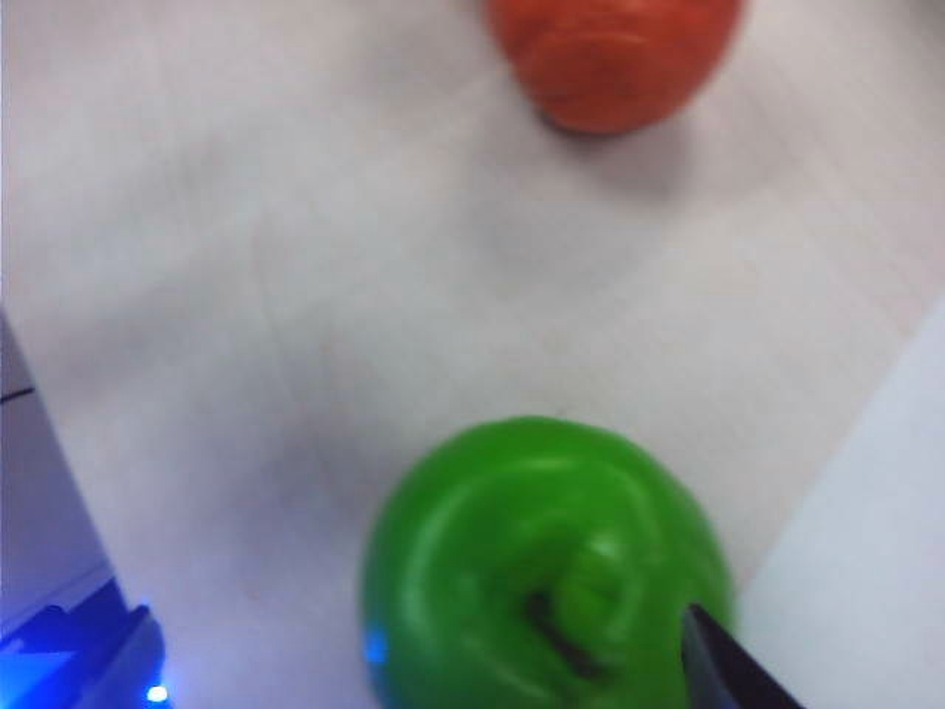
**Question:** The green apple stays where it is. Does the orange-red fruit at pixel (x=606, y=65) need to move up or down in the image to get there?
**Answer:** down

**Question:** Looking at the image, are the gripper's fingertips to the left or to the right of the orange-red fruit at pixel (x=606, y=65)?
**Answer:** left

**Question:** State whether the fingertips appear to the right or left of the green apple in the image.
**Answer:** left

